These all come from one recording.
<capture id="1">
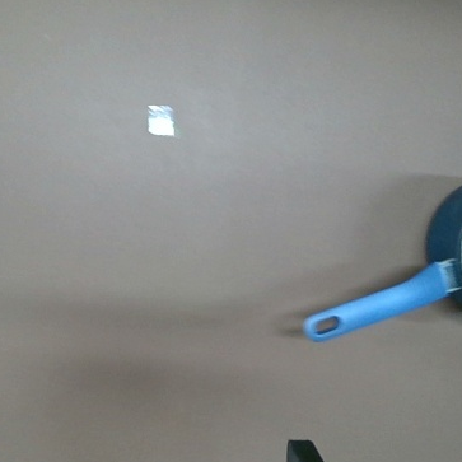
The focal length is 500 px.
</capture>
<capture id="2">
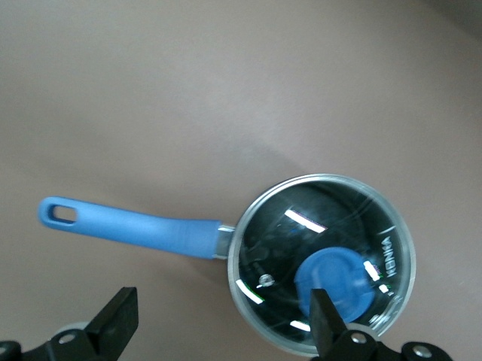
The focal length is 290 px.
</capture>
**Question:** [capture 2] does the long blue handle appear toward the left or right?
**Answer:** Left

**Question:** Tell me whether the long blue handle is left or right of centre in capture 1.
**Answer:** Right

